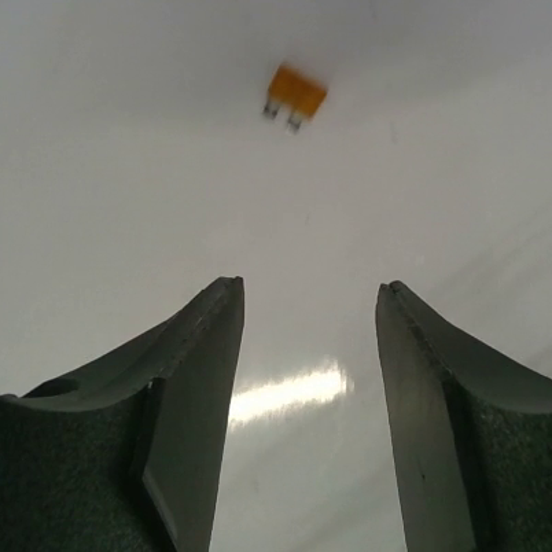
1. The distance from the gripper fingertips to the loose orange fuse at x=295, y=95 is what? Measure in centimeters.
7.5 cm
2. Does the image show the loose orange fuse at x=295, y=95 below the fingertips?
no
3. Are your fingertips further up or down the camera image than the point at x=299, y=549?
up
